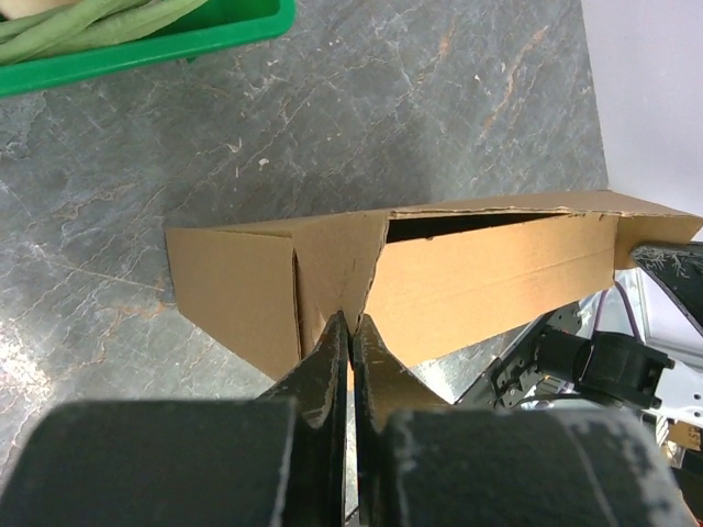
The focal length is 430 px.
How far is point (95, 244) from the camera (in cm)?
28.1
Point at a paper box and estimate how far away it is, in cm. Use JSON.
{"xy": [319, 269], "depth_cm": 14.9}
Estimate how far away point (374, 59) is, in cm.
38.5
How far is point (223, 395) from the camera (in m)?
0.347
